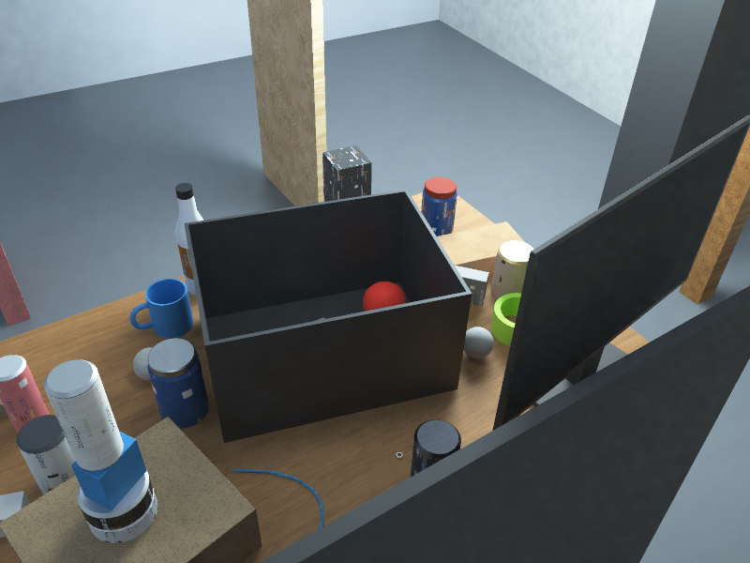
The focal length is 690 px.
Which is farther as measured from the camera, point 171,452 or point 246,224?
point 246,224

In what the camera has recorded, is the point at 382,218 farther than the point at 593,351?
Yes

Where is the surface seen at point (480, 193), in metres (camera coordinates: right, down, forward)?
(0.446, -0.371, 2.925)

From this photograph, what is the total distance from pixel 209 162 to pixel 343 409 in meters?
2.181

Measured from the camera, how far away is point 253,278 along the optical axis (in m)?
1.282

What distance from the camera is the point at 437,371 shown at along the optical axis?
114.3 centimetres

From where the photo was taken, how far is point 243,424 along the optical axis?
3.551ft

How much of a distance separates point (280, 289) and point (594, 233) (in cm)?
64.4

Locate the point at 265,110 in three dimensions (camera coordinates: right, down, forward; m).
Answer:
(-0.432, -0.676, 2.733)

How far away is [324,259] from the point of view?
130.5cm

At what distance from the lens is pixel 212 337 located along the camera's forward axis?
127.1cm

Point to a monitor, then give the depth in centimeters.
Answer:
(611, 273), 98.8 centimeters

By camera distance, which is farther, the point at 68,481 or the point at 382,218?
the point at 382,218

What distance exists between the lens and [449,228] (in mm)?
1514

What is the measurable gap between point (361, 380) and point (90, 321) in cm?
55.7

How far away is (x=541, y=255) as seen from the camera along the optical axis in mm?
800

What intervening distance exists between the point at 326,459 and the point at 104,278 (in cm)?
166.4

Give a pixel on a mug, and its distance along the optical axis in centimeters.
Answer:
(169,314), 123.4 centimeters

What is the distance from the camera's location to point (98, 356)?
1.233 meters
